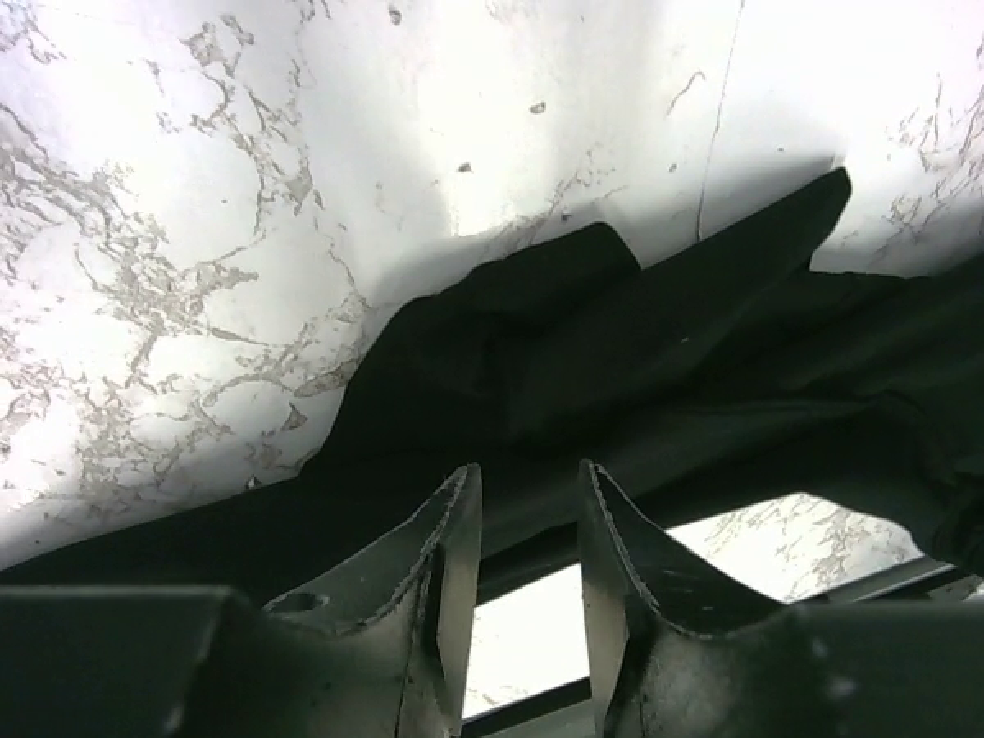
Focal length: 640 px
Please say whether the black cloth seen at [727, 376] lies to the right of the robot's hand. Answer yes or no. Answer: yes
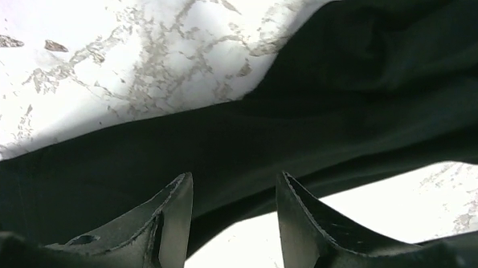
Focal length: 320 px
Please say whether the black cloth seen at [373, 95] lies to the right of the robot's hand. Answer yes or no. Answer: yes
